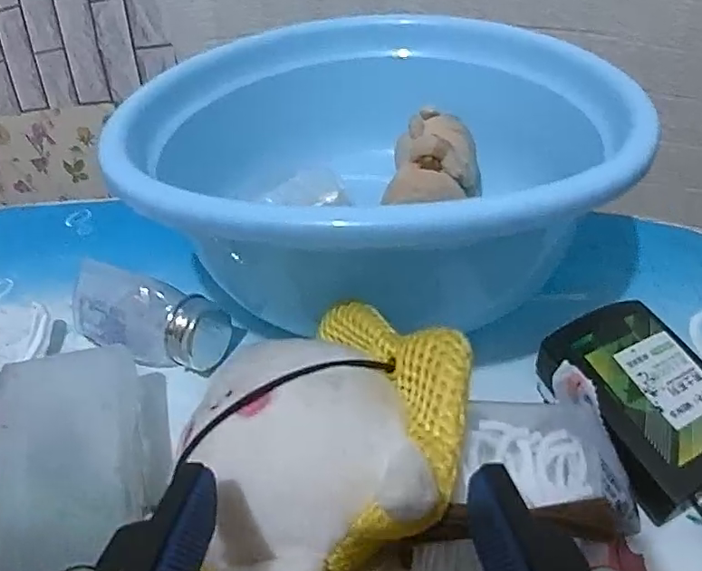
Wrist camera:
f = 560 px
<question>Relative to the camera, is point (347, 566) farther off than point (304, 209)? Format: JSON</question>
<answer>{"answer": false}</answer>
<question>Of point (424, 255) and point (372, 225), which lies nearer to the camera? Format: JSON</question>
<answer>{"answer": "point (372, 225)"}</answer>
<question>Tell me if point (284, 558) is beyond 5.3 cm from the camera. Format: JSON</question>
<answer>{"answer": true}</answer>
